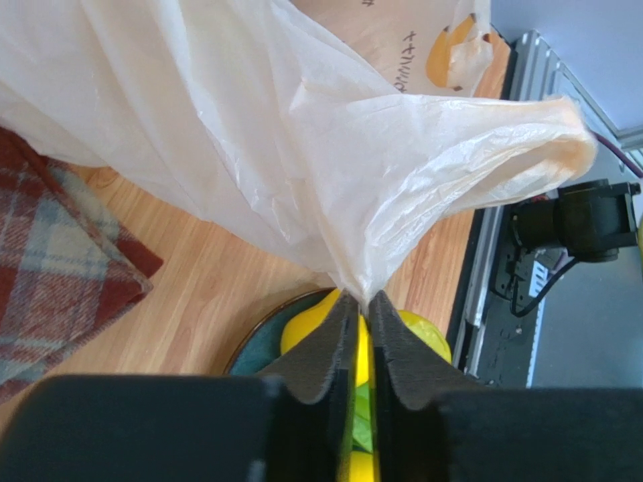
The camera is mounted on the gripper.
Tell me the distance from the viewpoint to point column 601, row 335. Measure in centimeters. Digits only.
63.9
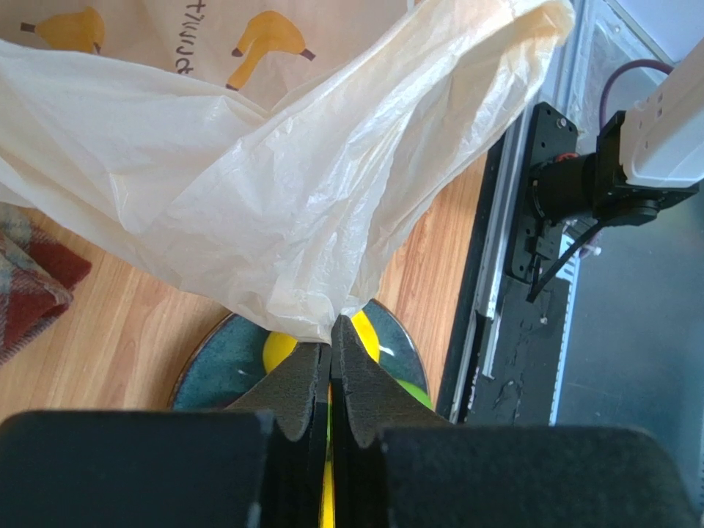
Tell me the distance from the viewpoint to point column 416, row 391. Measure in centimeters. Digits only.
36.0
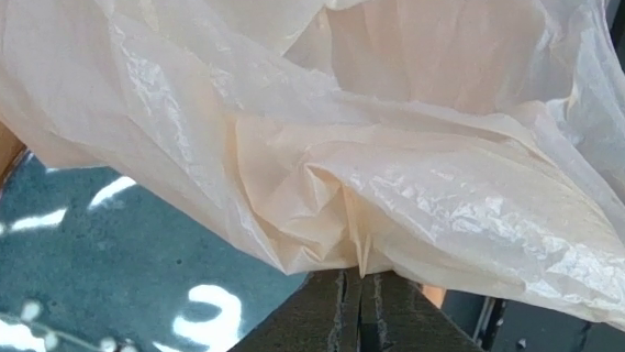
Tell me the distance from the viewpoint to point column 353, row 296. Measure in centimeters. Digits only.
10.8
